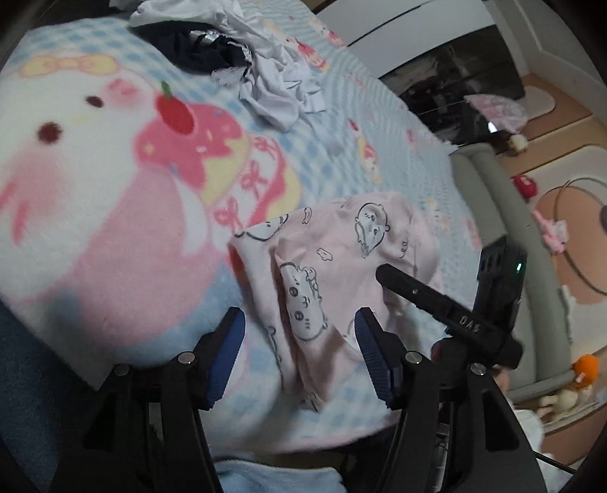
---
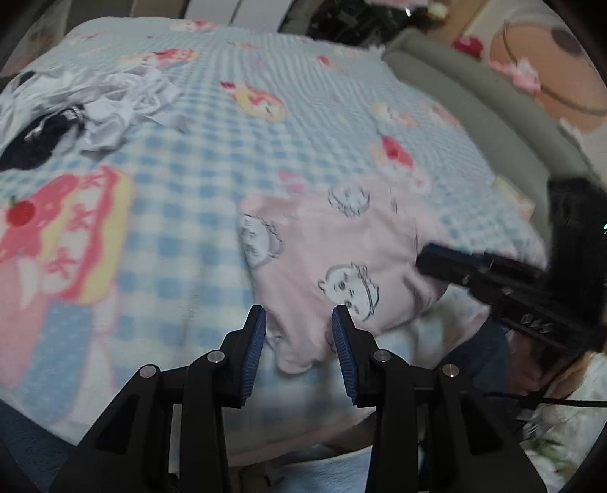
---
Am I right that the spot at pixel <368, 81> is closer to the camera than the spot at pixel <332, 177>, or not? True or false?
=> false
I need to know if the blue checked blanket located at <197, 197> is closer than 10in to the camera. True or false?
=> true
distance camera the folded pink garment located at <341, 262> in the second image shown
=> 6.1in
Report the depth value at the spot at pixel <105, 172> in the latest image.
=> 5.3in
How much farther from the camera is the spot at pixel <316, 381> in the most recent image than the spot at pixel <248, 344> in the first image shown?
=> 1.6in
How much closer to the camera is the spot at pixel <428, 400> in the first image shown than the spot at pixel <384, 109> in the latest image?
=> 21.1in
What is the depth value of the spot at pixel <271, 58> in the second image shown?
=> 20.8in
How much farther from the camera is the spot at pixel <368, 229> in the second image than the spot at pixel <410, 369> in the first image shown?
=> 4.1in
